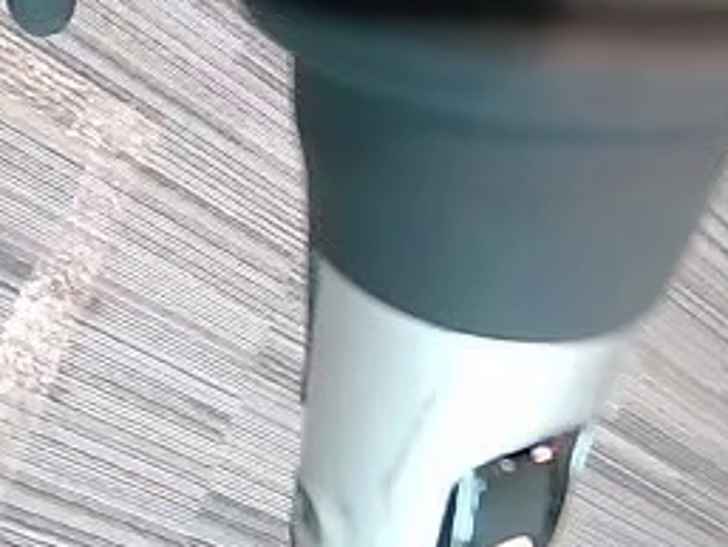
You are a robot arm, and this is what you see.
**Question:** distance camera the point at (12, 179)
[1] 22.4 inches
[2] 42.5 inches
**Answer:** 1

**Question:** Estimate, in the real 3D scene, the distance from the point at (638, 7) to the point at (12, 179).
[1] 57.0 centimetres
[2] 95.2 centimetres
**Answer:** 1

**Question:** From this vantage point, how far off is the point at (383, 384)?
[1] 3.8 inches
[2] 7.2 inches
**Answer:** 1

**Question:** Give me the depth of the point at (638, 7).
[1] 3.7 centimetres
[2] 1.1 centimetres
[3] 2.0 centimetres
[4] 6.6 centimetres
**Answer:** 4

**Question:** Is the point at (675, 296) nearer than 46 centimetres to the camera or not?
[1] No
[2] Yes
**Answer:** 1

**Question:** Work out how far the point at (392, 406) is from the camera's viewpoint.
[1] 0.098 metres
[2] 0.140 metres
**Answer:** 1

